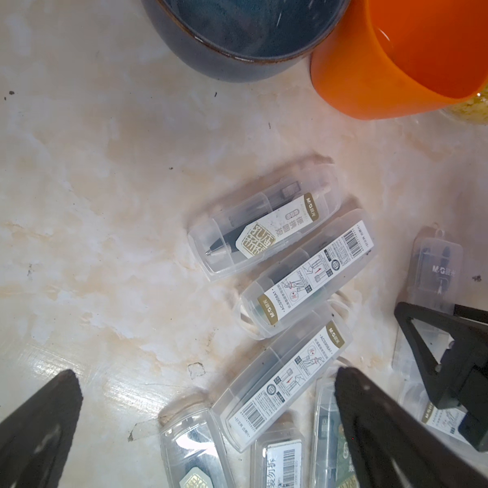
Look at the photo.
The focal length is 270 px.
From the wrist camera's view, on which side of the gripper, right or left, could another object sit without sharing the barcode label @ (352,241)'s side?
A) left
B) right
A
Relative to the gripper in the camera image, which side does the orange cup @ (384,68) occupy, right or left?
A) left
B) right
B
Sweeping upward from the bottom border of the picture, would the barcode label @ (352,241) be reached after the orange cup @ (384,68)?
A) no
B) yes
A
